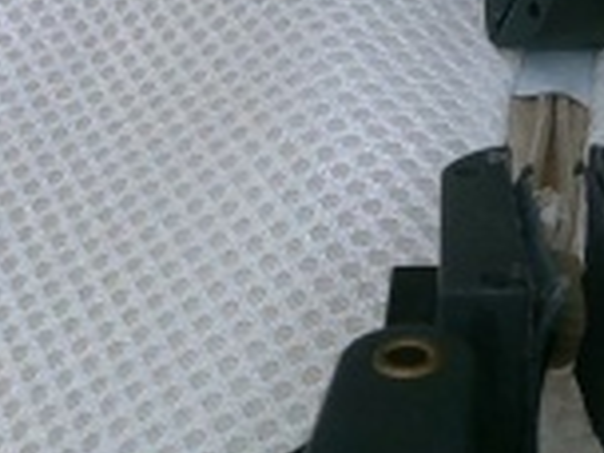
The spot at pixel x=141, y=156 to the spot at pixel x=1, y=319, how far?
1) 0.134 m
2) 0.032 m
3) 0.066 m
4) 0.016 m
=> 2
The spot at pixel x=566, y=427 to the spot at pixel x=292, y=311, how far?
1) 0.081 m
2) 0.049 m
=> 2
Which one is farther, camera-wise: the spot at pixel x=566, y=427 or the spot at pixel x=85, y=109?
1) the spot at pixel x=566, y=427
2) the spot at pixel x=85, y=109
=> 2
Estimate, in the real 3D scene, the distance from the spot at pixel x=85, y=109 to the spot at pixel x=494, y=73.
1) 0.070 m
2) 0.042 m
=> 1
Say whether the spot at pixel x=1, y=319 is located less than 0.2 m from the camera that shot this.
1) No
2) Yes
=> 2
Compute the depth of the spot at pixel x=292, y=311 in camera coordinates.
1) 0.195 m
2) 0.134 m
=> 2
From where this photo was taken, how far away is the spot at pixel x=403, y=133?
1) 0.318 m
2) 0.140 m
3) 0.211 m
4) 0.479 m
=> 2
